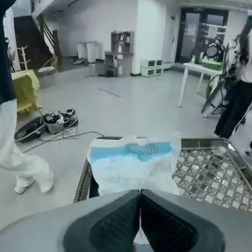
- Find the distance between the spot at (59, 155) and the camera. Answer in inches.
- 53.1 inches
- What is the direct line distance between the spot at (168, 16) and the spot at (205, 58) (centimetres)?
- 343.6 centimetres
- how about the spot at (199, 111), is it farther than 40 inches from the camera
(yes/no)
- Yes
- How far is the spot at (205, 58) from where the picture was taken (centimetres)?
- 174.3 centimetres
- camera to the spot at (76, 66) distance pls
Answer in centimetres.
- 408.2 centimetres
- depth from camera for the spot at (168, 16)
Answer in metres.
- 3.721 metres
